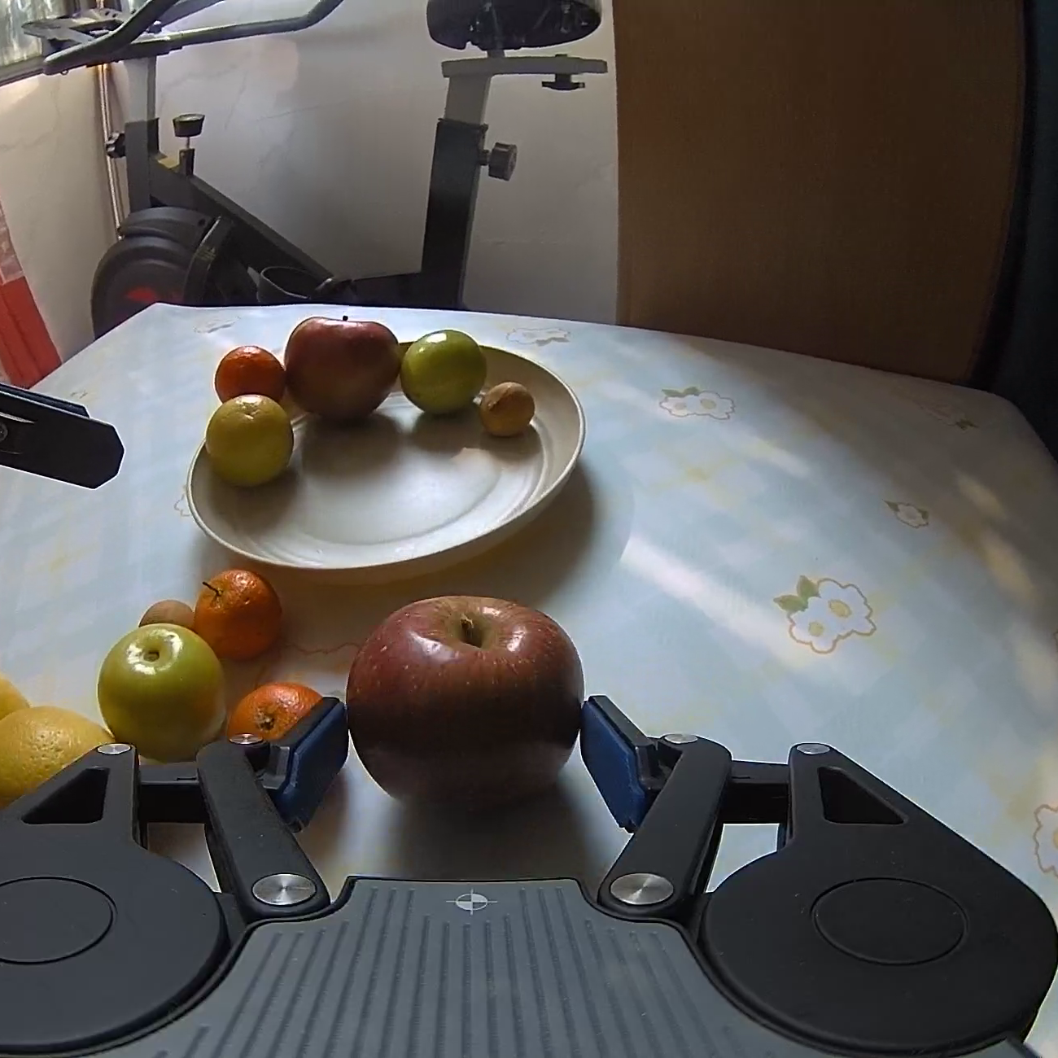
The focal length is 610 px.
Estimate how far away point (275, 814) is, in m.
0.077
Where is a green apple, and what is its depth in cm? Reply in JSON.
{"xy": [161, 691], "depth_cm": 17.7}
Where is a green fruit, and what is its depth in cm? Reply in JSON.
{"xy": [443, 371], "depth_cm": 30.7}
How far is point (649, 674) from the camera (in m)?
0.211
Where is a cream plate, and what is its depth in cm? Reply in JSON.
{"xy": [410, 505], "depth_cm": 28.3}
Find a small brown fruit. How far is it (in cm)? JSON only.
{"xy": [507, 408], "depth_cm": 29.9}
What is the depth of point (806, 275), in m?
0.365
